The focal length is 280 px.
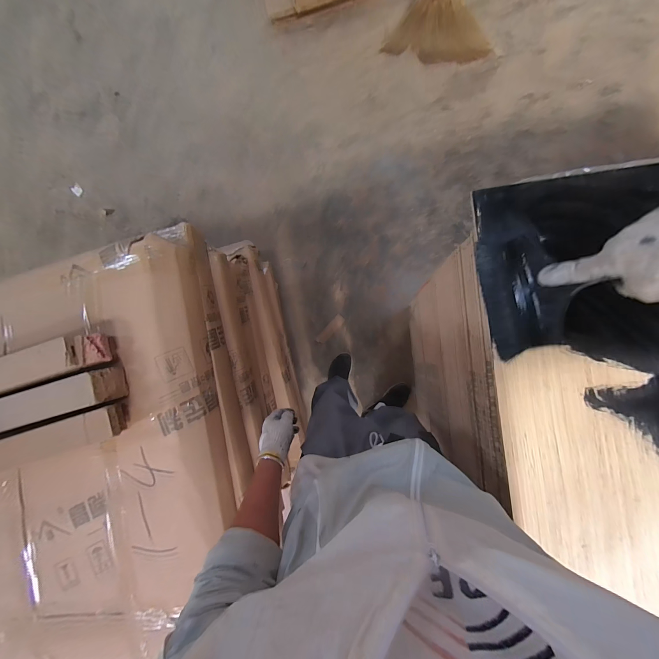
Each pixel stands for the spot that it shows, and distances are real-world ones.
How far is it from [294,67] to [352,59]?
291 mm

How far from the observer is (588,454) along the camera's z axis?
0.405 meters

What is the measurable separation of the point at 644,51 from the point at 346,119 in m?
1.262

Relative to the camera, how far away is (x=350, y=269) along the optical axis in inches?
53.48

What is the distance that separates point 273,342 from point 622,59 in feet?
6.150

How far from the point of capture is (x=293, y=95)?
1396mm

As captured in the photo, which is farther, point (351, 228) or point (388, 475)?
point (351, 228)

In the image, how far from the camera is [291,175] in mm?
1402

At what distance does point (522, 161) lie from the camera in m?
1.287

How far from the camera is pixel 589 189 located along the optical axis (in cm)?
41.6

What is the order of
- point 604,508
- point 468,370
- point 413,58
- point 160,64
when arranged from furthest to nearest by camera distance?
point 160,64
point 413,58
point 468,370
point 604,508

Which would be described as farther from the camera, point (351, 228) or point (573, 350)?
point (351, 228)

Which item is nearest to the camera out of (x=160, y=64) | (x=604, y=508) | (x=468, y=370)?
(x=604, y=508)

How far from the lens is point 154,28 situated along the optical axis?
1.469m

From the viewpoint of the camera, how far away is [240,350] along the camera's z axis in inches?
29.86

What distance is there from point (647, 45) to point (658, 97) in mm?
230

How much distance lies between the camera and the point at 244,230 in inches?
55.45

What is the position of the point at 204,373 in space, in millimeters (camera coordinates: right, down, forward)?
(-265, 94, 595)

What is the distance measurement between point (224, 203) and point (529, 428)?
5.144 feet

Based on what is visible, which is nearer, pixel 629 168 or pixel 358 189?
pixel 629 168

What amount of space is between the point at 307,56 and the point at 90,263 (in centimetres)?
151.9

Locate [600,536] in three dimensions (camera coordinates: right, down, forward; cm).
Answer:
(38.5, 29.3, 39.9)

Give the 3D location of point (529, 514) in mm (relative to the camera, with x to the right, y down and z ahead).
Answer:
(293, 271, 412)
